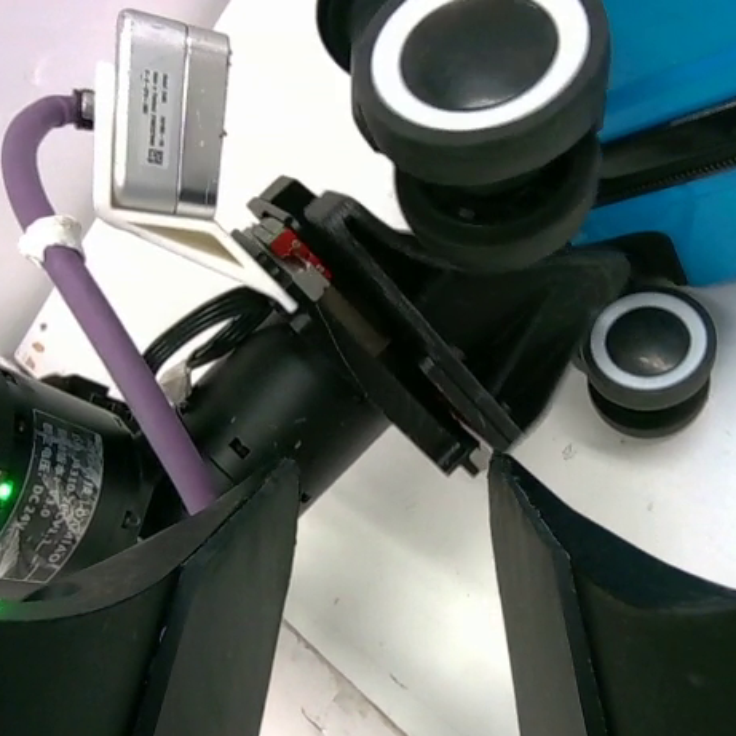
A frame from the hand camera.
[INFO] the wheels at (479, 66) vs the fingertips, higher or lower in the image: higher
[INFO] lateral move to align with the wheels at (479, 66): 19 millimetres to the right
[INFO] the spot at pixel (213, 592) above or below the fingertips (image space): below
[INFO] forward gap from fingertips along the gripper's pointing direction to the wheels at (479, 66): 58 millimetres
